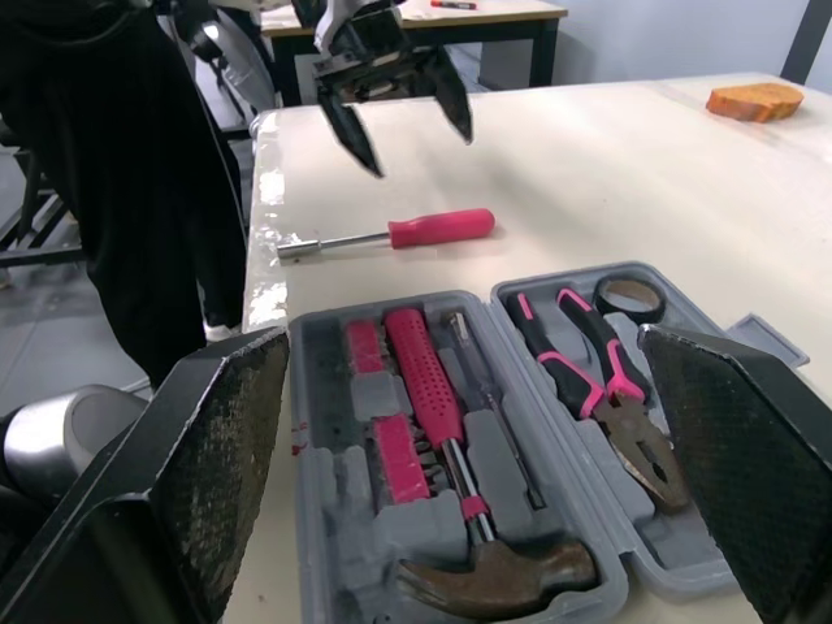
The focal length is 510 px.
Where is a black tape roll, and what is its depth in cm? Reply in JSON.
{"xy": [637, 298], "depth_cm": 32.1}
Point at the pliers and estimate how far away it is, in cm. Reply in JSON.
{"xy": [616, 406], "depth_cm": 25.4}
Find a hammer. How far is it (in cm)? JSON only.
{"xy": [507, 585], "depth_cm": 18.9}
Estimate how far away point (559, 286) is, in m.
0.33
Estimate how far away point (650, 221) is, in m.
0.42
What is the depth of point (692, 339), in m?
0.08
